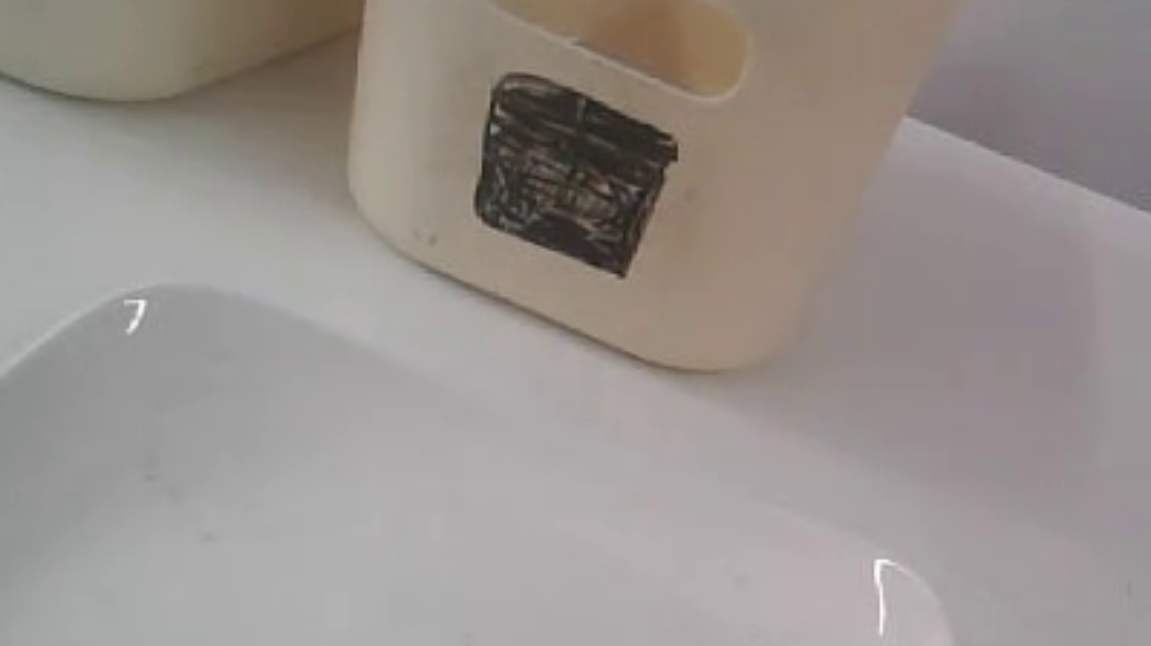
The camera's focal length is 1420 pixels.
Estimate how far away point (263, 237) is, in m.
0.46
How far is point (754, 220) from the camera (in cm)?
42.8
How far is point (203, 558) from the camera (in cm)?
34.4
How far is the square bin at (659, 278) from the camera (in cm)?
44.6
